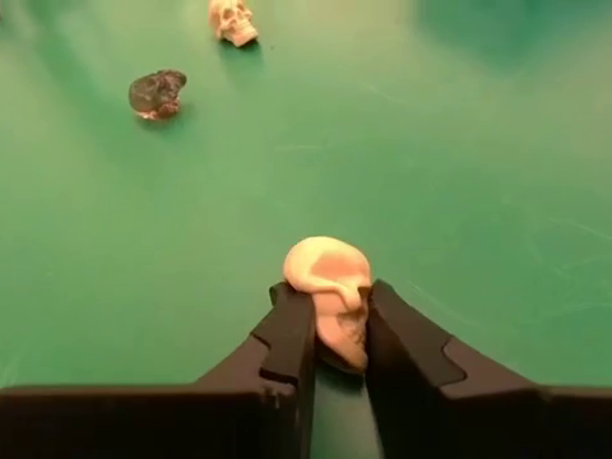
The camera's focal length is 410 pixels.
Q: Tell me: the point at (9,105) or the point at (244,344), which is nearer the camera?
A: point at (244,344)
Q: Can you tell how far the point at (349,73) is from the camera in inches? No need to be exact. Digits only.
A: 6
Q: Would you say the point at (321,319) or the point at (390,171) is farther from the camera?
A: point at (390,171)
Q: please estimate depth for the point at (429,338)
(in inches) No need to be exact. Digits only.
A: 3
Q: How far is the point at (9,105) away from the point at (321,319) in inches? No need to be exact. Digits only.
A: 7
